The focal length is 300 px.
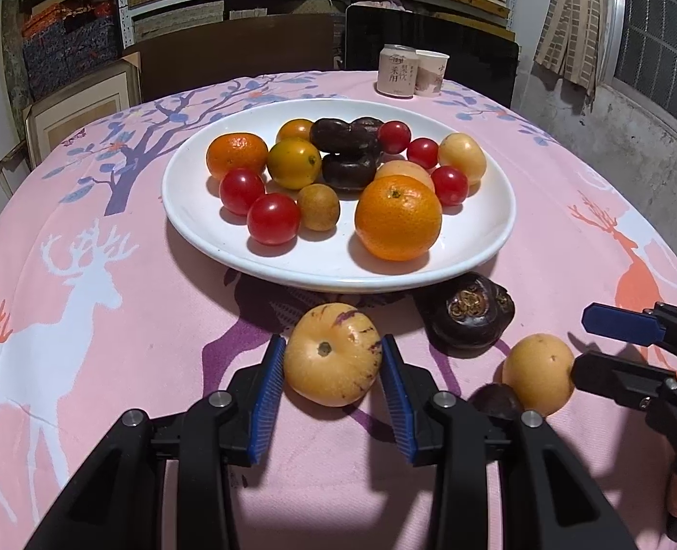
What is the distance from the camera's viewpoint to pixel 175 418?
0.233 ft

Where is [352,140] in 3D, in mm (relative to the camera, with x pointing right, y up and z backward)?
(10, 92, -188)

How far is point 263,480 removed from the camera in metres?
0.10

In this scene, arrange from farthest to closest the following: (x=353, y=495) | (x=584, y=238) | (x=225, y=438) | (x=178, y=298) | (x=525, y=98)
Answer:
(x=525, y=98) → (x=584, y=238) → (x=178, y=298) → (x=353, y=495) → (x=225, y=438)

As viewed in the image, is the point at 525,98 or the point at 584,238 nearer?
the point at 584,238

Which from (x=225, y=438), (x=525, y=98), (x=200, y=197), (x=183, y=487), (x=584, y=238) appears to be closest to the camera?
(x=183, y=487)

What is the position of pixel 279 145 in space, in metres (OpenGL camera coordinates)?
(-0.040, 0.088, -0.186)

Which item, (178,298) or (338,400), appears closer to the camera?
(338,400)

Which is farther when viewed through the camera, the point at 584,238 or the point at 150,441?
the point at 584,238

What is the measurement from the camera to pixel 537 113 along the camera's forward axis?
1.21 m

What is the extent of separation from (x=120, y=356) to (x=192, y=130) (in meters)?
0.29

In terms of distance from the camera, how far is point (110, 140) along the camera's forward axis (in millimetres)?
301

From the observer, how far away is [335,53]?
1.04m

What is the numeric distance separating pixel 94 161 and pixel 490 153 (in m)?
0.50

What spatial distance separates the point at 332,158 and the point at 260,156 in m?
0.05

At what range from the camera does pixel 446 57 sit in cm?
38.4

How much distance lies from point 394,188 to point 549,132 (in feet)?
5.57

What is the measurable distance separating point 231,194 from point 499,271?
180 millimetres

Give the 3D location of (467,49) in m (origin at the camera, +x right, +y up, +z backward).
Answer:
(0.638, 1.088, -1.032)

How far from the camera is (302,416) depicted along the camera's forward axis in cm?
11.6

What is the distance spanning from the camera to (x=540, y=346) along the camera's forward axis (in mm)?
111

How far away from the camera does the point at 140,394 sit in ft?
0.36

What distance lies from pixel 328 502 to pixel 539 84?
186.9cm
